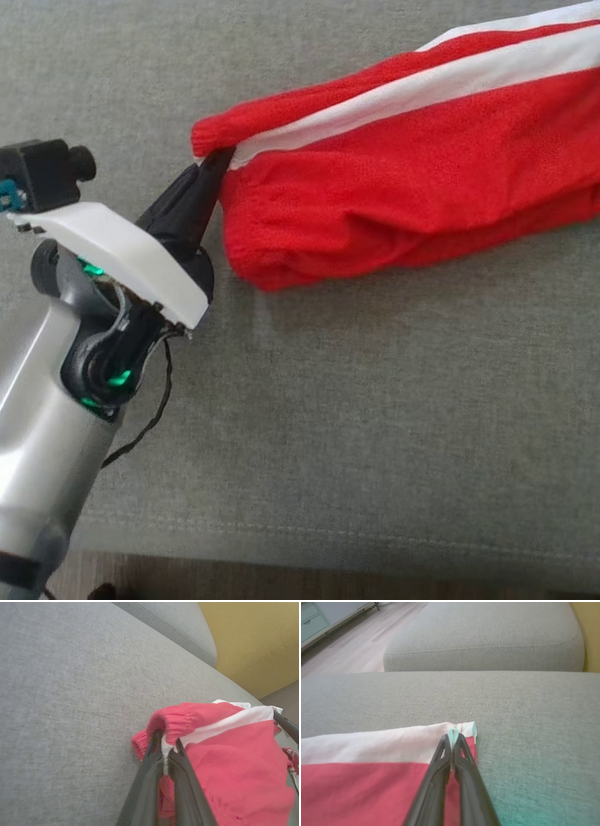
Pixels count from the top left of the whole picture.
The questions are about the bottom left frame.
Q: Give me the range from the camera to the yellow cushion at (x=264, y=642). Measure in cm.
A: 48.2cm
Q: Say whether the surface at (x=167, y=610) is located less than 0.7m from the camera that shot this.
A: Yes
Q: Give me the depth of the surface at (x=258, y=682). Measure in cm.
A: 58.9cm
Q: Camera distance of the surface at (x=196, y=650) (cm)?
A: 51.0cm
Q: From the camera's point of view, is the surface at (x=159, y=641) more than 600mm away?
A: No
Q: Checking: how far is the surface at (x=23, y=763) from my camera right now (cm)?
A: 8.4cm
